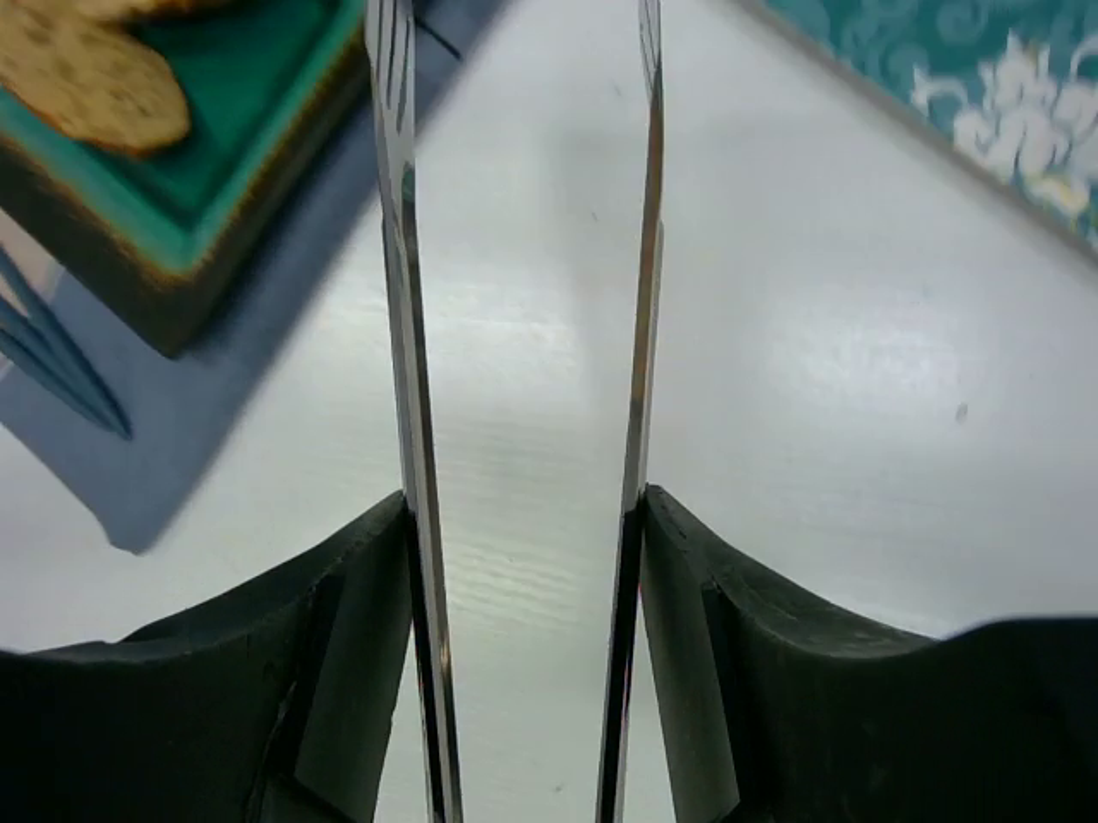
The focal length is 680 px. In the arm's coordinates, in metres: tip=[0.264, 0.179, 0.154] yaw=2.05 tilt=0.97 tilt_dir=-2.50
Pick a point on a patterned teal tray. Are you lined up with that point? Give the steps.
Patterned teal tray: at (1001, 72)
Where the gripper would land if it went straight down: (611, 488)
Offset right in the picture ~ 0.142 m
Offset up in the picture ~ 0.143 m
Picture right, in the arm's axes = (cos(yaw), sin(yaw)) = (cos(2.05), sin(2.05)) = (-0.461, 0.887)
Picture up, in the arm's axes = (-sin(yaw), cos(yaw)) = (-0.887, -0.461)
Move = offset right * picture right + offset up * picture up = 0.142 * (-0.461, 0.887) + 0.143 * (-0.887, -0.461) = (-0.192, 0.060) m
Goal = tip + move = (0.264, 0.179) + (-0.192, 0.060) = (0.072, 0.239) m
Length of the move = sqrt((-0.192)**2 + 0.060**2) = 0.201 m
Lined up (within 0.02 m)? 0.201 >= 0.02, so no
